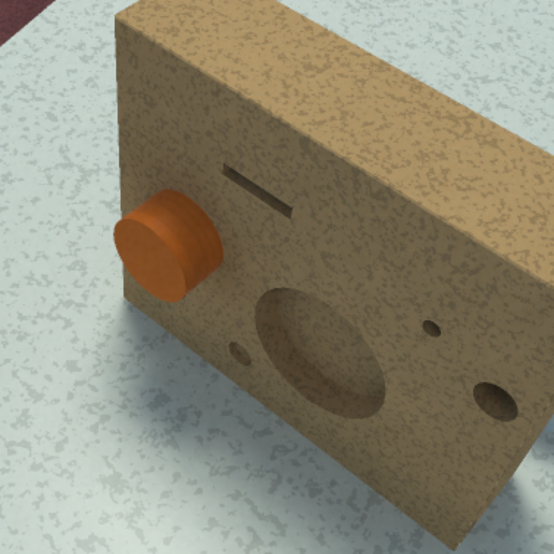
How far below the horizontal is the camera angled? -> 50 deg
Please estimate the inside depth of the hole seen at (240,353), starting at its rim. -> 0.003 m
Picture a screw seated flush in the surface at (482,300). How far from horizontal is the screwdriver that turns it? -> 0 deg
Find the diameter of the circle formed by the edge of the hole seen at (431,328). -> 0.006 m
